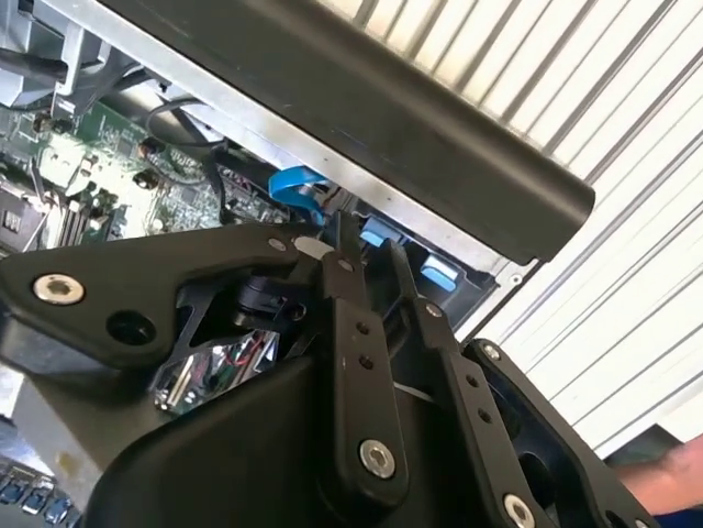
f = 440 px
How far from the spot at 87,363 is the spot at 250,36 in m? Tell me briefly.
Just about 0.125 metres.
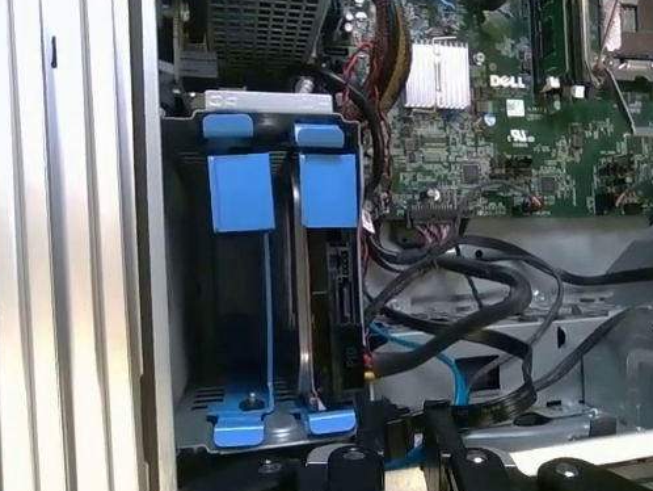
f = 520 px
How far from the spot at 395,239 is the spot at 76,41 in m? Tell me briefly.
Just about 0.229 metres.
